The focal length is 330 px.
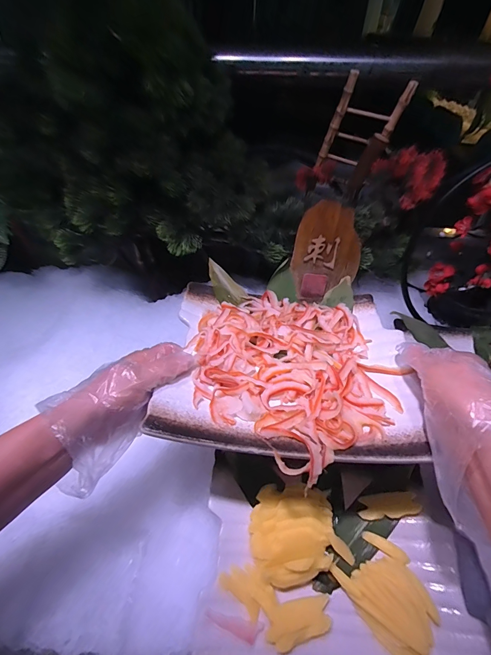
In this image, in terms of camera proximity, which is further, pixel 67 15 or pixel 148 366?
pixel 67 15

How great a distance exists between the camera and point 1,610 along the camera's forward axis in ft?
1.20

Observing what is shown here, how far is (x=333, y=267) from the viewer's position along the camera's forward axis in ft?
1.69

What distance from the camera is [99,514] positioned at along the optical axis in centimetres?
42.3

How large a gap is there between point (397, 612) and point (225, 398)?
25.8cm

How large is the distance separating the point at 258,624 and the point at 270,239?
465mm

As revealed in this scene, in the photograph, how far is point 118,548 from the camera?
15.87 inches

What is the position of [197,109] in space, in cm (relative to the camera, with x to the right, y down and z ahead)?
(-6.0, -27.4, 42.0)

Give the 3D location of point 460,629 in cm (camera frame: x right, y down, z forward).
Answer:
(20.7, 29.0, 32.1)

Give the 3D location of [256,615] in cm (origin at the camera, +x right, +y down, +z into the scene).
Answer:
(1.1, 28.7, 33.3)

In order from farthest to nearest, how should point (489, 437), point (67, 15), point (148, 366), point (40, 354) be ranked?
point (40, 354)
point (67, 15)
point (148, 366)
point (489, 437)

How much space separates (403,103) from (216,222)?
0.29 metres

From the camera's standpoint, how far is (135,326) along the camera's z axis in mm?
590

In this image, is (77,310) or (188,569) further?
(77,310)

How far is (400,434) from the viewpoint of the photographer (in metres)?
0.30

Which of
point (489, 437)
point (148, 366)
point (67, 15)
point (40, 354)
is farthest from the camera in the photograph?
point (40, 354)

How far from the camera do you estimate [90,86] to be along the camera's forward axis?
38.1 cm

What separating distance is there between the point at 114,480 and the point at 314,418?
298 mm

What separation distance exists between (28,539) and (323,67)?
2.457 feet

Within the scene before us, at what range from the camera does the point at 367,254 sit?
516 millimetres

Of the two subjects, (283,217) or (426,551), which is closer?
(426,551)

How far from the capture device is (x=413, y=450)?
290mm

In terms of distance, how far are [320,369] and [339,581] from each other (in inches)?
8.82
